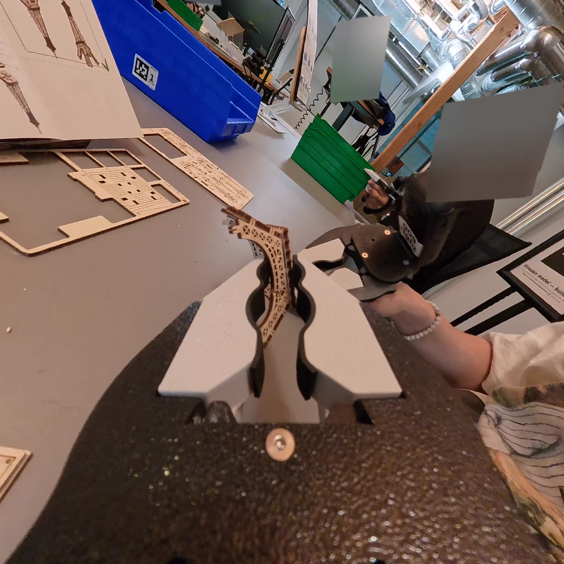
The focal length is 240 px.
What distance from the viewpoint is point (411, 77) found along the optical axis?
4.959 m

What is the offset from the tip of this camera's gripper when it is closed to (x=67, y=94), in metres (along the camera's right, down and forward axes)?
(-0.184, -0.147, 0.051)

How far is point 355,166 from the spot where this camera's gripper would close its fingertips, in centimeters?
80.0

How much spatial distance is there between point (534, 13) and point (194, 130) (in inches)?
154.96

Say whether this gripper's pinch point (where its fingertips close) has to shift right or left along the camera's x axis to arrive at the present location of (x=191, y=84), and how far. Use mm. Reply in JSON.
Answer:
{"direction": "left", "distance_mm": 148}

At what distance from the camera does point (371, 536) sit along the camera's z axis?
3.9 cm

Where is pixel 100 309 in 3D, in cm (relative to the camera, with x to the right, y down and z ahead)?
(-11.3, 1.7, 14.8)

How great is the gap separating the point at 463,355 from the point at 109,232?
1.353 feet

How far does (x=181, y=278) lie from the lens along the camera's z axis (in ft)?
0.663

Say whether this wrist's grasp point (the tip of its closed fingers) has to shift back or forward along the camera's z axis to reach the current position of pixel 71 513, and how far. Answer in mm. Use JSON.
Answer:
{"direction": "back", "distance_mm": 109}

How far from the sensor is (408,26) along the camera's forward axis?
4.195m

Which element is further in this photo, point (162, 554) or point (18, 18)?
point (18, 18)

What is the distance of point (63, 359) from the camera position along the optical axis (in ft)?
0.400

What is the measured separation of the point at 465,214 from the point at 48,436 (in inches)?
45.83

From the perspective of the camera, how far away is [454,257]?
1.060m

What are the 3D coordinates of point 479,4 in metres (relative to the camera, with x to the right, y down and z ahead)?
(2.150, -3.015, 2.572)

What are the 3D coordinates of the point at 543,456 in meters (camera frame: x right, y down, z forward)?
(0.220, 0.147, 0.199)

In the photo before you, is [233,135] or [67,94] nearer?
[67,94]

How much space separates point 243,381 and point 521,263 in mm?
925

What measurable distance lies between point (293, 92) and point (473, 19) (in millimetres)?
3994

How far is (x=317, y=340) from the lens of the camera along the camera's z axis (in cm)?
7.9

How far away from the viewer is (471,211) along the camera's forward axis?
0.881m

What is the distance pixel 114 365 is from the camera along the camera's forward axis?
133 mm

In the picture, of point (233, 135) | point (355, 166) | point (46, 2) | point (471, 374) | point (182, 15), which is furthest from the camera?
point (182, 15)

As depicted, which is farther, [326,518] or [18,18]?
[18,18]

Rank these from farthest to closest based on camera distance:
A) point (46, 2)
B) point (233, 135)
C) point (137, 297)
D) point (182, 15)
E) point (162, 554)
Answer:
1. point (182, 15)
2. point (233, 135)
3. point (46, 2)
4. point (137, 297)
5. point (162, 554)

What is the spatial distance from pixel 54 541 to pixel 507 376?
1.267 ft
